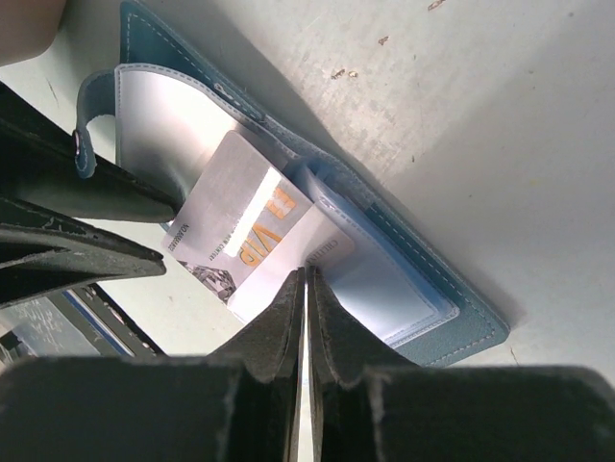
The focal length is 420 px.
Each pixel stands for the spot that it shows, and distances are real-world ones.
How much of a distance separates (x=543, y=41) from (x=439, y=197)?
0.046m

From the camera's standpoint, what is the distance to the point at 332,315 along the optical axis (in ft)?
0.326

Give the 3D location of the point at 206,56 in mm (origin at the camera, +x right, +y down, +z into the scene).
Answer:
(-34, -59, 140)

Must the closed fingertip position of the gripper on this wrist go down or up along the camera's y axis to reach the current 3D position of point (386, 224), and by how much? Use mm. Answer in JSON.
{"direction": "up", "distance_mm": 19}

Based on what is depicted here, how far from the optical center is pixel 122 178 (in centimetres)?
16.5

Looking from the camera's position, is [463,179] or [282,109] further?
[282,109]

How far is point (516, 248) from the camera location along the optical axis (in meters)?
0.112

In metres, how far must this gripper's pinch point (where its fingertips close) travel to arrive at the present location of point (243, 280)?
0.032

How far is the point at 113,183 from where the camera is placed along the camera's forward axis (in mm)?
163

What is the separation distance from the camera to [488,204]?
0.110 m

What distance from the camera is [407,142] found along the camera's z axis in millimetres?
114

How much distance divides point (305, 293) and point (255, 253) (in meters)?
0.036

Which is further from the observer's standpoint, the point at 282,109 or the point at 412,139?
the point at 282,109

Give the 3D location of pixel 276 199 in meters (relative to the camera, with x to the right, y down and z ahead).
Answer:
(-0.010, -0.010, 0.136)

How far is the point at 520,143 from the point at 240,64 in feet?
0.286

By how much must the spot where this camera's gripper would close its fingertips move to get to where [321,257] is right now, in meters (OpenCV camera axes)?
(0.005, -0.008, -0.008)

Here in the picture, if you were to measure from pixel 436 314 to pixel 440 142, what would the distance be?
0.183ft

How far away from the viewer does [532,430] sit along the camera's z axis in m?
0.030

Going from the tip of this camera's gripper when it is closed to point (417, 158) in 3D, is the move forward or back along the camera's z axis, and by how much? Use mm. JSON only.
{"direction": "back", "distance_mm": 34}

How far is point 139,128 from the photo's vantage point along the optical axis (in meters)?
0.159

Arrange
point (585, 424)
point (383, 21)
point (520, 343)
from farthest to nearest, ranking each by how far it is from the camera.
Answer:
point (520, 343)
point (383, 21)
point (585, 424)

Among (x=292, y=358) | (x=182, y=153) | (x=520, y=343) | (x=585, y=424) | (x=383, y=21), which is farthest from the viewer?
(x=182, y=153)

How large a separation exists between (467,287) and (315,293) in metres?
0.048

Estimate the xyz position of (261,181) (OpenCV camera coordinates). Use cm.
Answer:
(-1.5, -1.6, 13.5)

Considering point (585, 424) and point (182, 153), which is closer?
point (585, 424)

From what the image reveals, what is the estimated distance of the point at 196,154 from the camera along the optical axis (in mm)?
151

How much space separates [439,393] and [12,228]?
146mm
